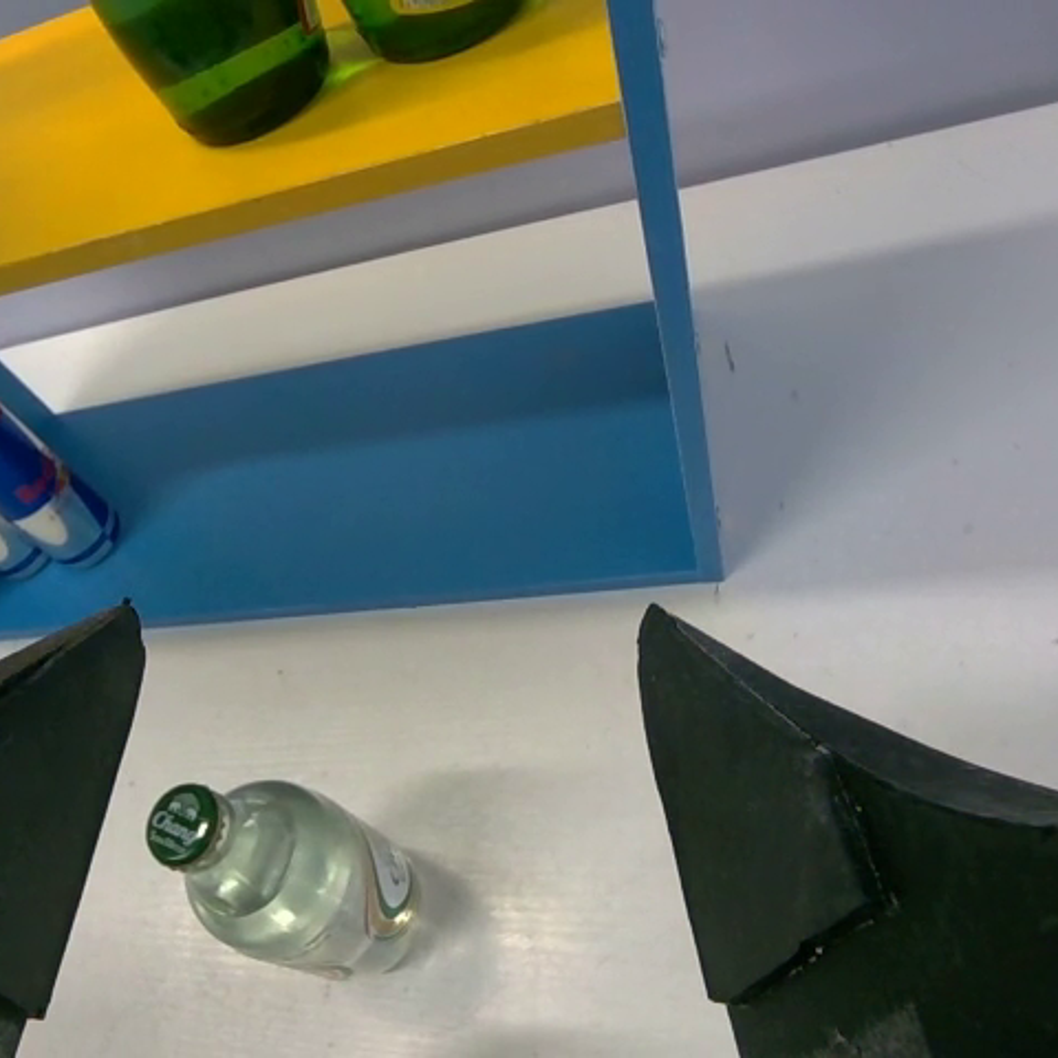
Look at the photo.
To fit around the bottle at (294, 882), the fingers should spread 2.4 inches.
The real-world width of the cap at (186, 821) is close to 1.1 inches.
